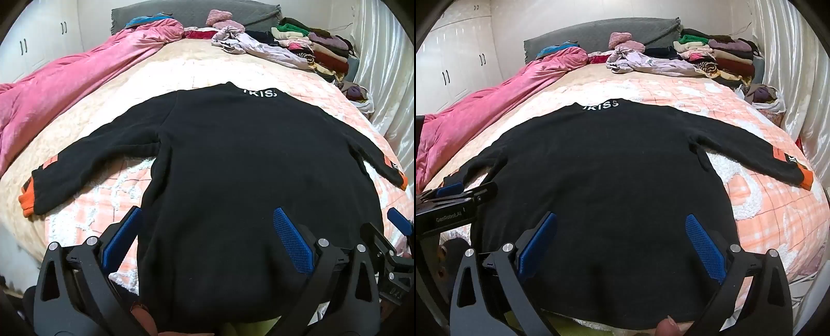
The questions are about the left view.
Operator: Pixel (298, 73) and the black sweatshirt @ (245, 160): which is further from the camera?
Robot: pixel (298, 73)
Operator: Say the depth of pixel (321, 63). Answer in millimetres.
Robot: around 1133 millimetres
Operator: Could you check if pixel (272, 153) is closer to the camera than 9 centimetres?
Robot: no
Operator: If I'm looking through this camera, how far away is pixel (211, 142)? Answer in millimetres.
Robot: around 229 millimetres
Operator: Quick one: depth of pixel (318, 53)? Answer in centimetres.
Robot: around 106.8 centimetres
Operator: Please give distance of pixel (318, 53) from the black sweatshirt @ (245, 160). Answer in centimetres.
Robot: around 185.9 centimetres
